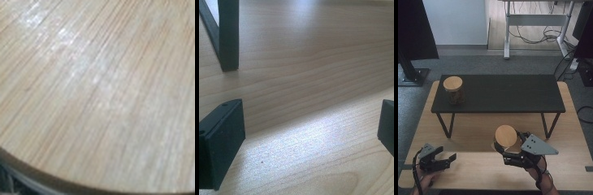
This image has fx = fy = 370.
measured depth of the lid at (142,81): 7 cm
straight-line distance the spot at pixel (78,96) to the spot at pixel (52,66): 1 cm
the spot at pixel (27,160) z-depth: 5 cm
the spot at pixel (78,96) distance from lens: 6 cm
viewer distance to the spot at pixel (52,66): 7 cm
